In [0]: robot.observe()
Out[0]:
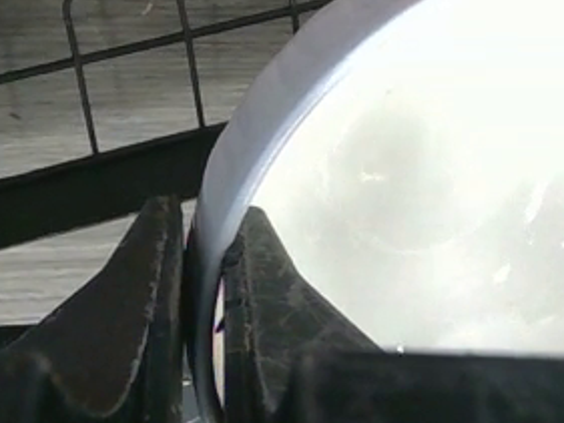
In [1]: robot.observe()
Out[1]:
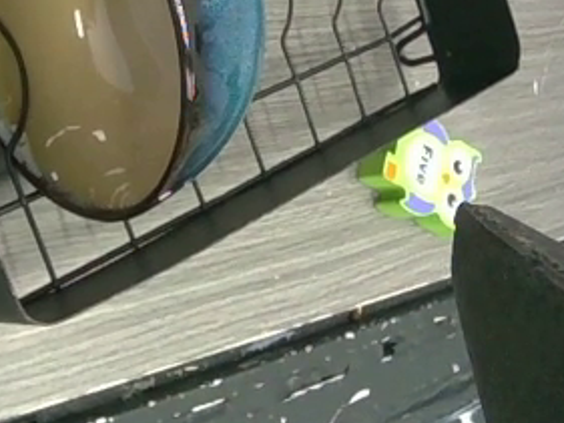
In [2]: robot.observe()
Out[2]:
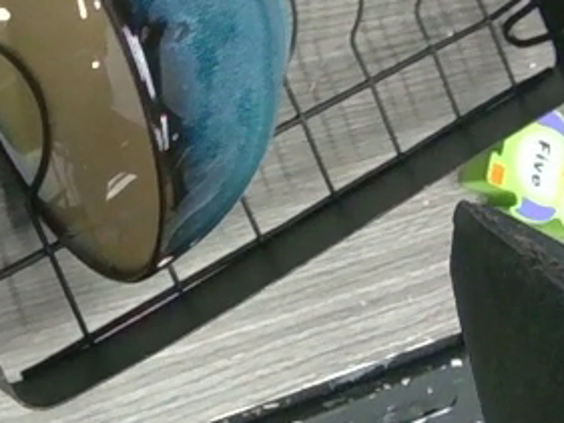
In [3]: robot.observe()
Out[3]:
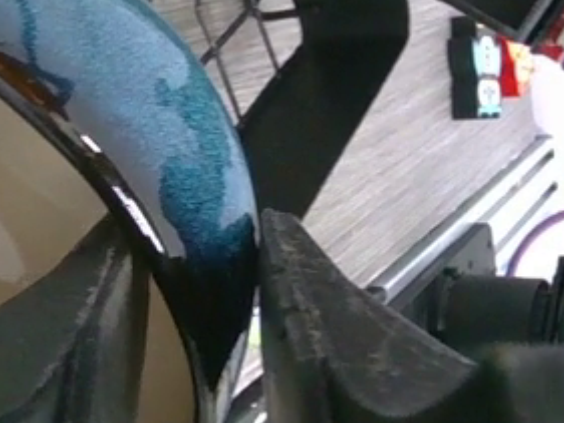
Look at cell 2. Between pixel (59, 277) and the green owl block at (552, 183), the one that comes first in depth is pixel (59, 277).
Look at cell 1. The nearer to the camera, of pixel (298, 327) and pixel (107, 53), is pixel (107, 53).
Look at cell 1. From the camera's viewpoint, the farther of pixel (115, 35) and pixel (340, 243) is pixel (340, 243).
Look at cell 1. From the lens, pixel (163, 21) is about 22.1 centimetres away.
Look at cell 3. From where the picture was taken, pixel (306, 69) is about 37.7 centimetres away.
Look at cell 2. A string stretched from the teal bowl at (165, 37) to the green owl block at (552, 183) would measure 25.5 centimetres.
